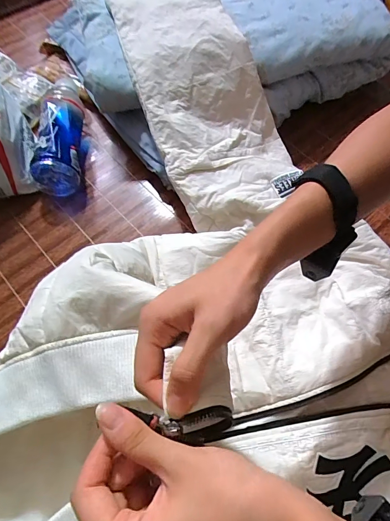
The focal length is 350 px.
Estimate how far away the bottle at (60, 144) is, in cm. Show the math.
Opposite edges: (62, 77), (60, 198)
True span ≈ 20.3 cm
Span in the image = √((62 − 60)² + (198 − 77)²) = 121 px
Depth = focal length × true span ÷ span in the image = 350 × 20.3 ÷ 121 = 58.7 cm
